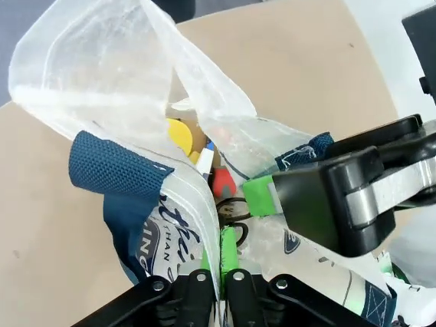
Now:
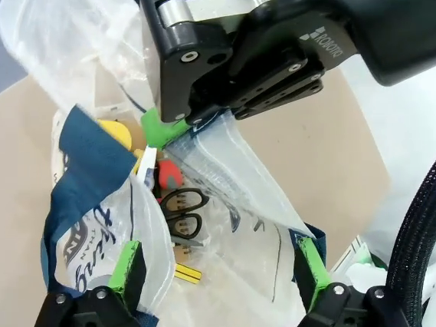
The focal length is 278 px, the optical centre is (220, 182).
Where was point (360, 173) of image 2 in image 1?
hidden
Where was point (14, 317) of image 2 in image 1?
[47, 310]
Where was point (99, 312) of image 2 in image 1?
on the gripper
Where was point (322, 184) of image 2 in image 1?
hidden
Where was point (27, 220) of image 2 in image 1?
[69, 214]
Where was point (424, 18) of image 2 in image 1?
on the gripper
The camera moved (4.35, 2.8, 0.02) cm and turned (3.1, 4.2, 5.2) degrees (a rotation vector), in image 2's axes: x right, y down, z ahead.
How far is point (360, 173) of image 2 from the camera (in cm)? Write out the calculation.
Same point in image 1: hidden, so can't triangulate
Depth ≈ 66.0 cm
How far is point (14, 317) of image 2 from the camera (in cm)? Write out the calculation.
Same point in image 1: (47, 310)
Lens distortion: too large to triangulate
Depth ≈ 28.5 cm
